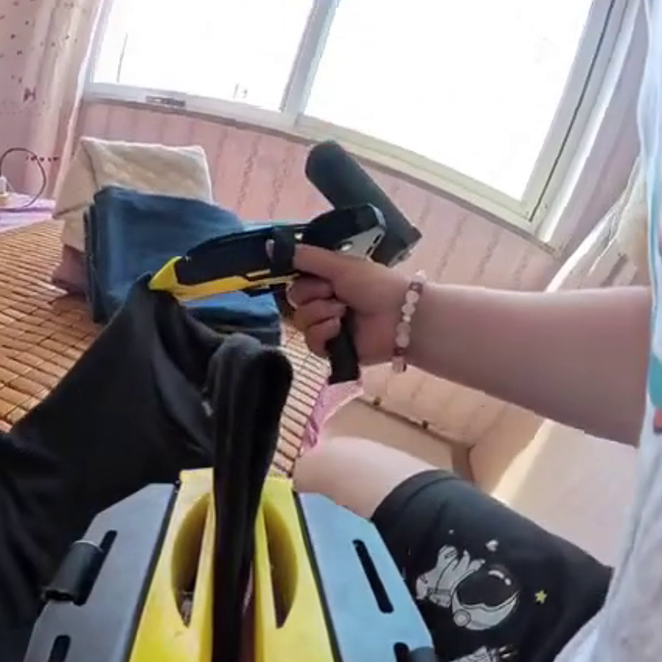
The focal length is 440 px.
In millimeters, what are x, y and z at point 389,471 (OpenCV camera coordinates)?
(56, 124, 386)

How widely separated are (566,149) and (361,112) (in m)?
0.803

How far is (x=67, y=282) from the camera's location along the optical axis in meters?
0.623

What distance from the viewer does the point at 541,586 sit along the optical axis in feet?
0.740

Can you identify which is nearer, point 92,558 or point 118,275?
point 92,558

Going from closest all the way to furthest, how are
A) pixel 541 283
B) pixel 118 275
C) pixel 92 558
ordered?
pixel 92 558 → pixel 118 275 → pixel 541 283

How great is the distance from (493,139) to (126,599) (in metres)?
1.960

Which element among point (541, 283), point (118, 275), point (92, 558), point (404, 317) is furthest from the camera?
point (541, 283)

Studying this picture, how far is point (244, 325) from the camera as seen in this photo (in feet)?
2.123

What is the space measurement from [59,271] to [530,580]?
729 millimetres

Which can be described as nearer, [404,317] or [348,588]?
[348,588]

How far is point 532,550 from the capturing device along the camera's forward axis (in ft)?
0.838

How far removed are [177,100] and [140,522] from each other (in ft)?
6.651

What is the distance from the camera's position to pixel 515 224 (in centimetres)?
161.9

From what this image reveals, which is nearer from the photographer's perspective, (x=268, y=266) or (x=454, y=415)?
(x=268, y=266)

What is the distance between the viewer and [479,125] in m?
1.686

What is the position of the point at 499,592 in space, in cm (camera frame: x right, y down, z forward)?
(11.3, 15.3, 23.3)

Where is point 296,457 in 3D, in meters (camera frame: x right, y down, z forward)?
(-0.039, 0.144, 0.491)

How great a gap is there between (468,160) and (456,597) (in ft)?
5.870

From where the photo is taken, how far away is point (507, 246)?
163.5cm

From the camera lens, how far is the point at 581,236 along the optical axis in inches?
60.91

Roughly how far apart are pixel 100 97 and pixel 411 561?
2.042 m

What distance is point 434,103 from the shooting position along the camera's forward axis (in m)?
1.688
